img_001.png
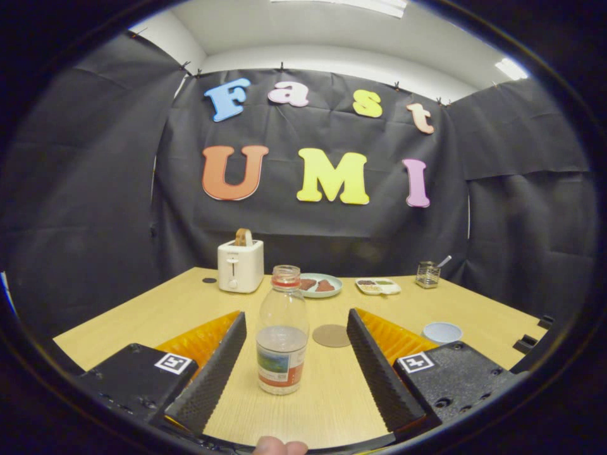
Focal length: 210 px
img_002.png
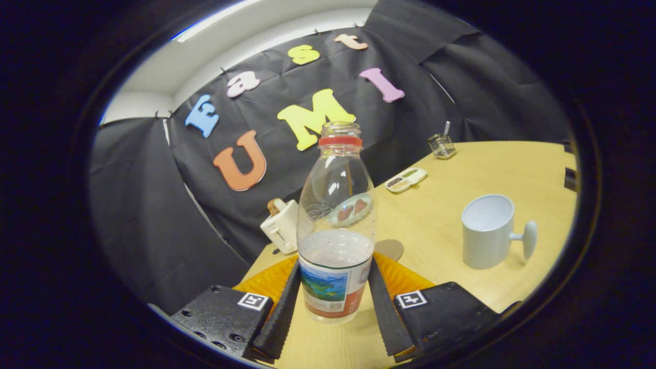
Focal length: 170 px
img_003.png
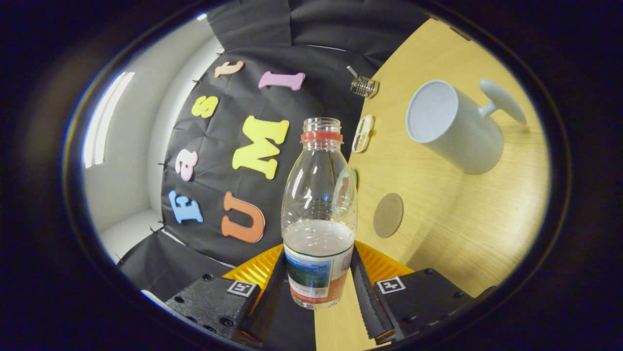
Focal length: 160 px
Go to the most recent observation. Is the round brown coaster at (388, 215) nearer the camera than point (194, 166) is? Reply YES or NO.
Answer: YES
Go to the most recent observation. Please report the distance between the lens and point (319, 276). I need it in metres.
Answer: 0.100
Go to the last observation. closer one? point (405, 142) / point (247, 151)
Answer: point (405, 142)
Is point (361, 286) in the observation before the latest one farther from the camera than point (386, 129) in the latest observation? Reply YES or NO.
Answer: NO
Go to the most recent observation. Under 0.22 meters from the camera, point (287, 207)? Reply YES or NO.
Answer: YES
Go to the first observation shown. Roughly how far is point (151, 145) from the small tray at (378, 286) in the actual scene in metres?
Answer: 1.219
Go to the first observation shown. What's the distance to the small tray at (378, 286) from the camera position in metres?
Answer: 0.671
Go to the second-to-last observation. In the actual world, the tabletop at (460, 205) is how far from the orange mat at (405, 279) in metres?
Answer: 0.363
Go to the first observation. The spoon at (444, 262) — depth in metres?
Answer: 0.661
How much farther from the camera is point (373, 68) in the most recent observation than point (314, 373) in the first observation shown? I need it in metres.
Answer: 0.449
